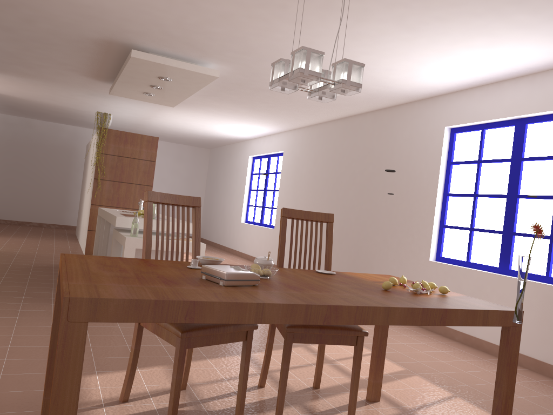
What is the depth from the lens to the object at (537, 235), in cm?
170.8
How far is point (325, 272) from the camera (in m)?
2.547
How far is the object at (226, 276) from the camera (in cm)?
187.5
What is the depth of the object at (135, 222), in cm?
446.7
